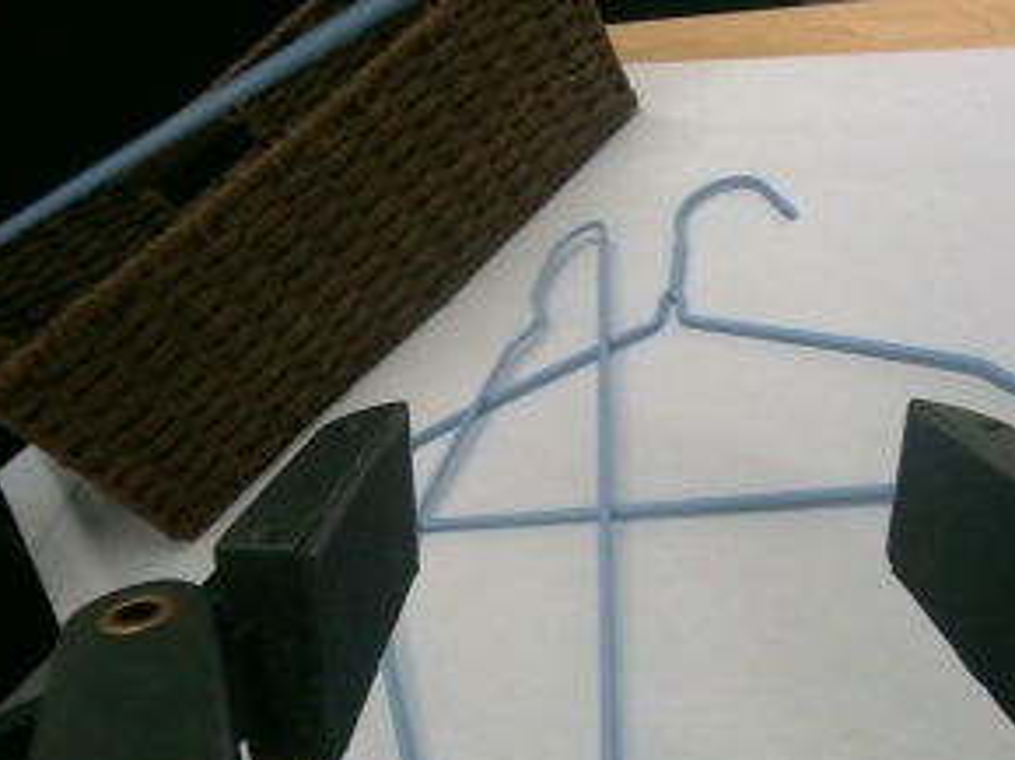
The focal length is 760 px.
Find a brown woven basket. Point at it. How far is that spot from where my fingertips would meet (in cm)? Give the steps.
Where the fingertips would meet: pixel (643, 463), depth ≈ 11.2 cm
Brown woven basket: pixel (159, 334), depth ≈ 34.8 cm
Forward = object depth − fingertip depth = 34.8 − 11.2 = 23.6 cm
Right of the fingertips ≈ -20.4 cm
Down from the fingertips ≈ -4.6 cm
Total distance = √(forward² + right² + down²) = √(23.6² + (-20.4)² + (-4.6)²) = 31.5 cm
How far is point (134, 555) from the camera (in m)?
0.402
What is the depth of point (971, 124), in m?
0.342
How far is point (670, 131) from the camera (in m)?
0.450
